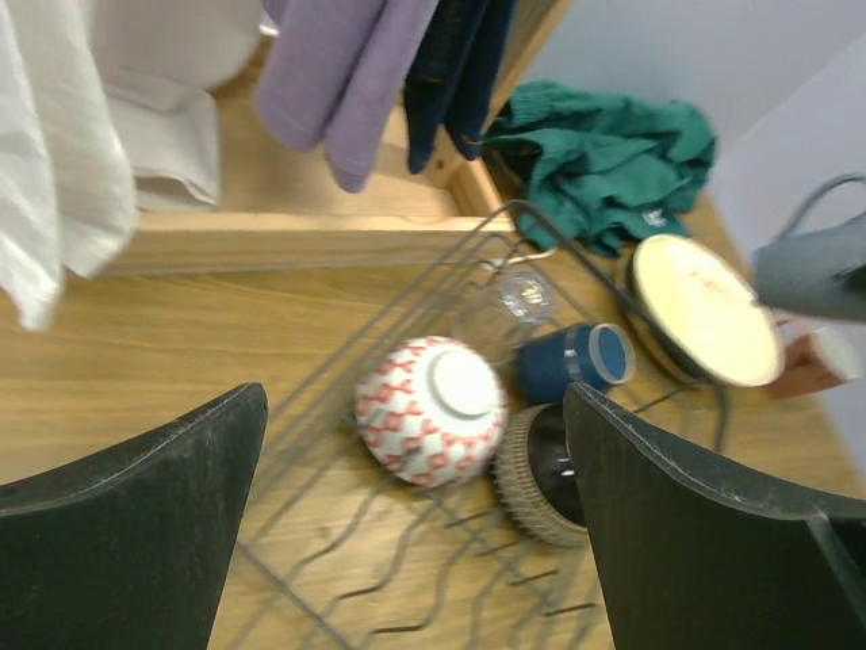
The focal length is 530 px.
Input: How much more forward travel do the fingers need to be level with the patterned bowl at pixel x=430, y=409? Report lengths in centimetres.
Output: 10.5 cm.
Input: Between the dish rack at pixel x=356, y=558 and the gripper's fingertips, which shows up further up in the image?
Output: The gripper's fingertips are further up in the image.
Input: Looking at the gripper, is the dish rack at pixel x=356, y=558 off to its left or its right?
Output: Left, that's it.
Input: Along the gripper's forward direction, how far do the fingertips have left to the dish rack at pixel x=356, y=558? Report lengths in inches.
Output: Approximately 1.1 in.
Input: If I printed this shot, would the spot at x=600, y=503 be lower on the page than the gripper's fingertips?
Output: Yes.
